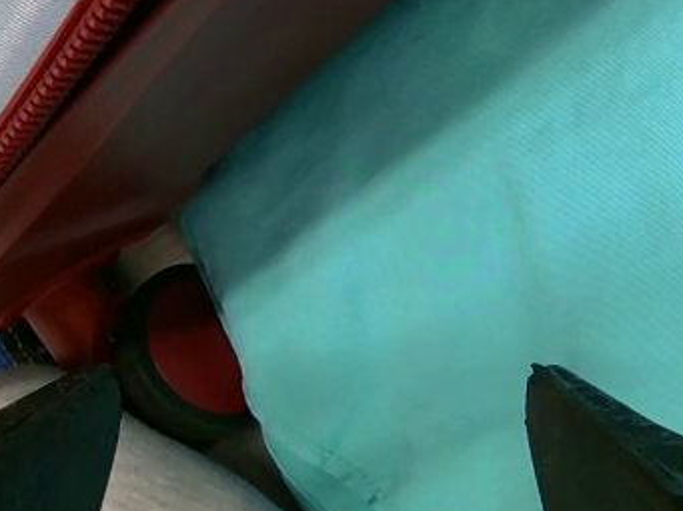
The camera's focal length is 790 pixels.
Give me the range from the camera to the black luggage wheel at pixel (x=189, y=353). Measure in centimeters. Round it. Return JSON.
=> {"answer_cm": 23}
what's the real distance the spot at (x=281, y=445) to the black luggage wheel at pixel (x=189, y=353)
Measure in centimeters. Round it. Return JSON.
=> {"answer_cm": 4}
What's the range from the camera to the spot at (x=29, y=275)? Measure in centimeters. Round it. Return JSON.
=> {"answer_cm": 18}
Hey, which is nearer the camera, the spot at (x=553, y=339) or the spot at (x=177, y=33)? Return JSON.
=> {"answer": "spot at (x=177, y=33)"}
